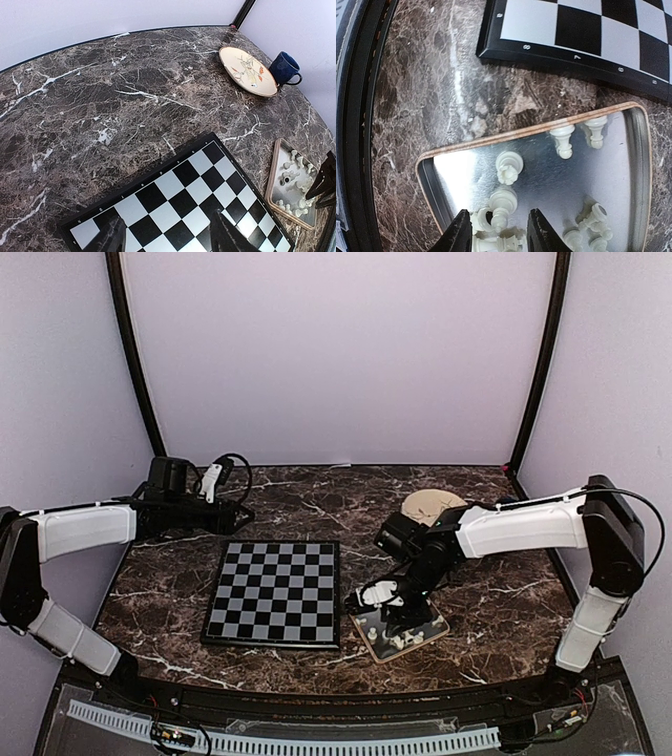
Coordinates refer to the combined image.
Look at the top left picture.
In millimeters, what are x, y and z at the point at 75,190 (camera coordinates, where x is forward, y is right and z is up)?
(212, -124, -87)

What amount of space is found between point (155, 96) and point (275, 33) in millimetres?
672

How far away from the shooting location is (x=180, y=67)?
0.409 m

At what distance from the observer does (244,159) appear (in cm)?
32.1

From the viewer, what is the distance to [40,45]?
31.1 centimetres

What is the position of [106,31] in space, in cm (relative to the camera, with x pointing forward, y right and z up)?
(41.5, -15.7, 24.6)

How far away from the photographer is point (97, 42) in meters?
0.377

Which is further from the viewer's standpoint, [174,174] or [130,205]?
[174,174]

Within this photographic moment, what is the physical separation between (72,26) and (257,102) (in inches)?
19.25

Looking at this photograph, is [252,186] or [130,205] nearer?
[130,205]

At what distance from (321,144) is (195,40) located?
53.0 cm

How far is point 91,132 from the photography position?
0.863 ft

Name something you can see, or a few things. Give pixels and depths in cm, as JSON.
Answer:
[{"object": "dark blue mug", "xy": [284, 68], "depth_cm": 48.8}, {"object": "round beige plate", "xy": [246, 70], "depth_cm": 48.4}]

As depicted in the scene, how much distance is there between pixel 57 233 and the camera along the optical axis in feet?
0.570

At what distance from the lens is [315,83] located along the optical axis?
22.53 inches

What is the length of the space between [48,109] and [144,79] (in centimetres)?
18.8

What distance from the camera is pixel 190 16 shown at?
0.552 m

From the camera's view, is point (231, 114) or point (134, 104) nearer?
point (134, 104)
